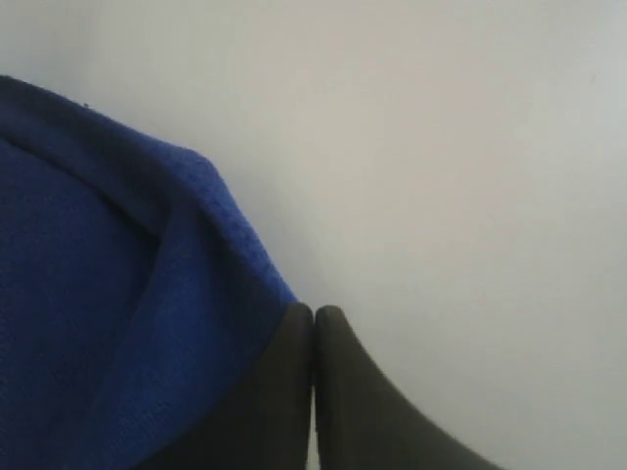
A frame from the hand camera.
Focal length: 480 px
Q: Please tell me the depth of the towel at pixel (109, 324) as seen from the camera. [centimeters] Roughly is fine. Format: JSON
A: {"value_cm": 14}
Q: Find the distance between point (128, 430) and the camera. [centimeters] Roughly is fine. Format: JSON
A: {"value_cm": 12}
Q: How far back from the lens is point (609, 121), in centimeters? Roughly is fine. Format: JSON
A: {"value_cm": 15}
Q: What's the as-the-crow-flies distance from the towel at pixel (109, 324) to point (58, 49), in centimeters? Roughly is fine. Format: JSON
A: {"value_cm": 13}
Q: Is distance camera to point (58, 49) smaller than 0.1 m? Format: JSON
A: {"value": false}
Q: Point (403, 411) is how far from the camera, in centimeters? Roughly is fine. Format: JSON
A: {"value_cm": 7}
